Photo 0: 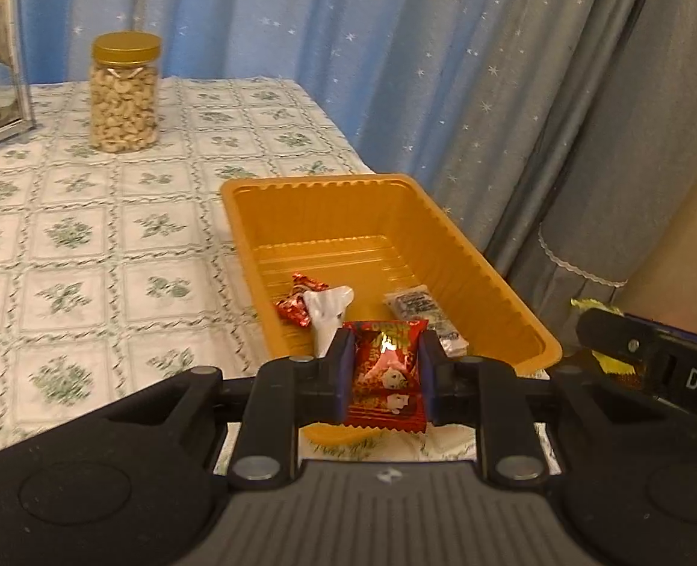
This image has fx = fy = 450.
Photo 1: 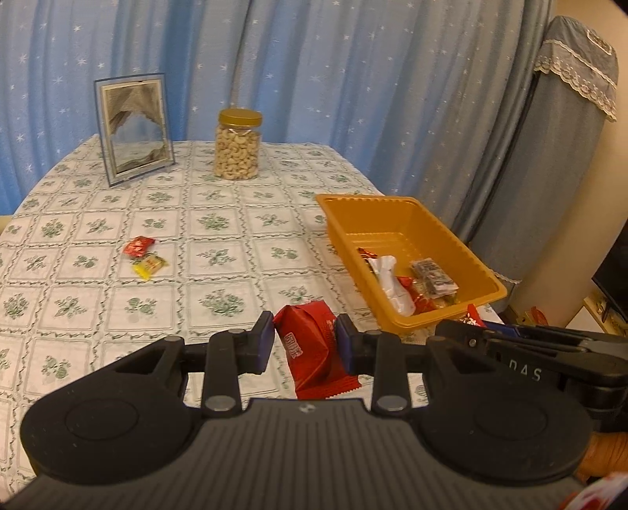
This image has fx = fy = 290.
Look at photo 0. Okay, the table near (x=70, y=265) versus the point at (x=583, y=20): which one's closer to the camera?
the table near (x=70, y=265)
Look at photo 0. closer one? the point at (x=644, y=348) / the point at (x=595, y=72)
the point at (x=644, y=348)
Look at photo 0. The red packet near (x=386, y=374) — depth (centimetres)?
13.9 cm
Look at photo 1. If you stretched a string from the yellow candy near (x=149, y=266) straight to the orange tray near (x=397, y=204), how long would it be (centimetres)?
42.5 cm
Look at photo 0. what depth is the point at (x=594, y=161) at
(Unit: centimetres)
110.7 cm
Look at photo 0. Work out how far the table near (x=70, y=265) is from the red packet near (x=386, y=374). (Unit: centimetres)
36.1 cm
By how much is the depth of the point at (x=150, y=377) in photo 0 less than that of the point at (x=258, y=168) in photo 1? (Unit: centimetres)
35.3 cm
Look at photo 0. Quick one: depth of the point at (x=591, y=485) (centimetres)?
5.4 cm
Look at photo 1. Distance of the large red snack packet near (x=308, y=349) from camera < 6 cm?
no
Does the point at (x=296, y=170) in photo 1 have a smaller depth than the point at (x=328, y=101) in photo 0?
yes
